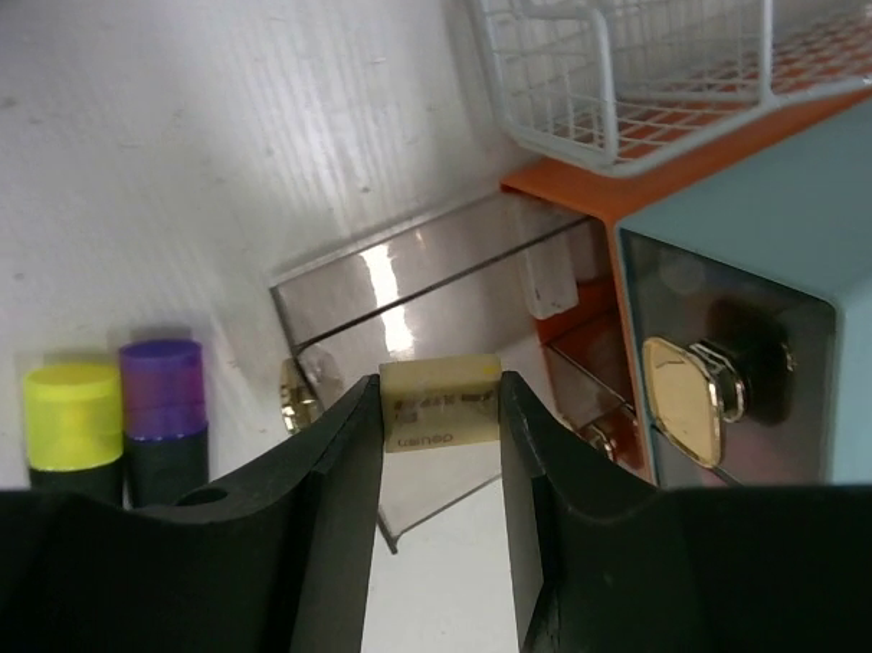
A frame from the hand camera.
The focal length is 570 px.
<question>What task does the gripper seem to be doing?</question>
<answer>Placing a small block into an open drawer</answer>
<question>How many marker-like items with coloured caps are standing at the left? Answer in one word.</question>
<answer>Two</answer>
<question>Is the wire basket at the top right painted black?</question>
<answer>No, the wire basket is white.</answer>
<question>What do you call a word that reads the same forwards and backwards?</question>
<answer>A word that reads the same in both directions is called a palindrome.</answer>
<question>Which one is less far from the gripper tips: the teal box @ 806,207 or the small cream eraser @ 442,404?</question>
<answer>the small cream eraser</answer>
